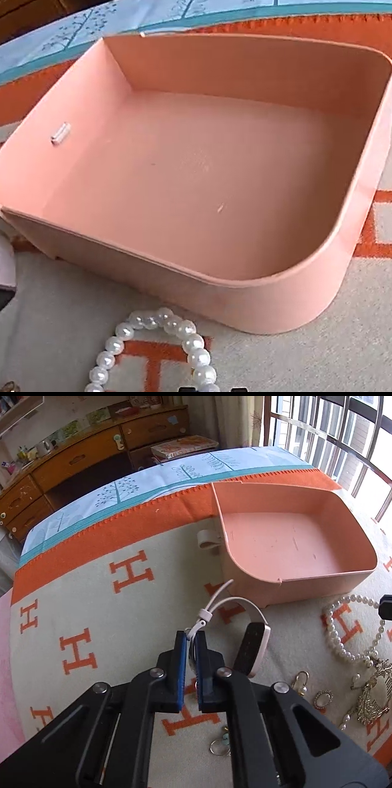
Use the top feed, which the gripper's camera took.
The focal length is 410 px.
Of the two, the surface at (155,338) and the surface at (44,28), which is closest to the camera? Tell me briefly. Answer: The surface at (155,338).
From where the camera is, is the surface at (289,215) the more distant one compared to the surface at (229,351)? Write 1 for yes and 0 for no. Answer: 1
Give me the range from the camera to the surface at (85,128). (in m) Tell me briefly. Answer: It's 0.250 meters away.
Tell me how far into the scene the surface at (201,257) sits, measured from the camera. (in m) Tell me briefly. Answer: 0.178 meters, roughly.
